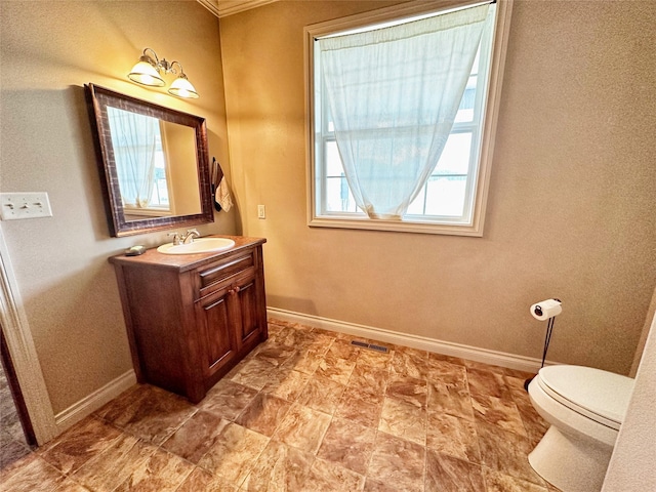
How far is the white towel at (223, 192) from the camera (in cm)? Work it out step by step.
Opposite edges: (221, 179), (229, 211)
Real size ≈ 27.2 cm
Size in the image = √((229 - 221)² + (211 - 179)²) = 33 px
Focal length ≈ 260 px
Distance = focal length × real size / size in the image = 260 × 27.2 / 33 = 214.3 cm
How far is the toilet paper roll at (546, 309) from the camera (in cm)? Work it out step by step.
Opposite edges: (530, 313), (561, 303)
Real size ≈ 18.8 cm
Size in the image = √((561 - 530)² + (313 - 303)²) = 33 px
Distance = focal length × real size / size in the image = 260 × 18.8 / 33 = 148.1 cm
